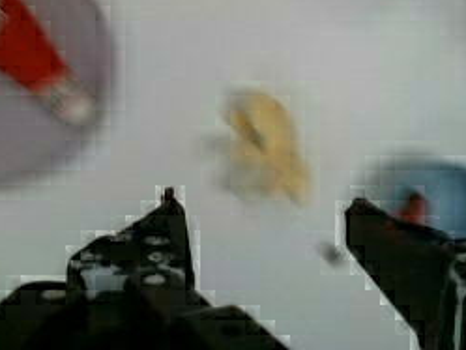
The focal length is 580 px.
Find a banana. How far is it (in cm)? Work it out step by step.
Position in the image: (266, 146)
Endpoints: (245, 95), (278, 196)
Apparent size = √((278 - 245)² + (196 - 95)²) = 106 px
Physical size ≈ 10.5 cm
Depth = focal length · physical size / apparent size = 580 · 10.5 / 106 = 57.5 cm
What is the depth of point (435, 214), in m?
0.572
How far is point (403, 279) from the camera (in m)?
0.144
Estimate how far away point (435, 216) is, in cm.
57.1
